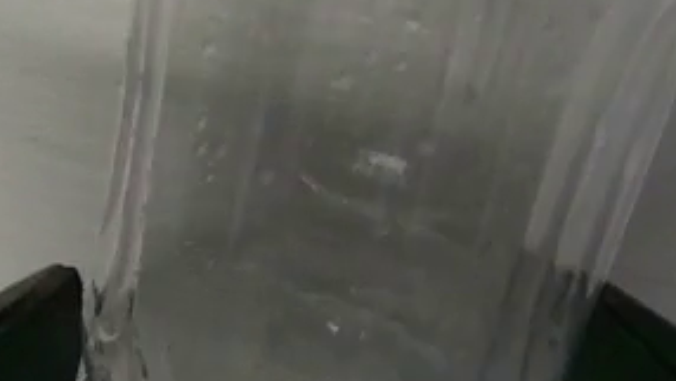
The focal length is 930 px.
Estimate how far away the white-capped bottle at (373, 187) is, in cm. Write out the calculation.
Real size ≈ 8.3 cm
Endpoints: (117, 157), (626, 218)
Size in the image = sqrt((626 - 117)^2 + (218 - 157)^2) = 513 px
Depth = focal length * real size / size in the image = 930 * 8.3 / 513 = 15.0 cm
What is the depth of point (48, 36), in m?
0.148
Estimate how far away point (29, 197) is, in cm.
16.1
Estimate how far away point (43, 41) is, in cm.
14.9
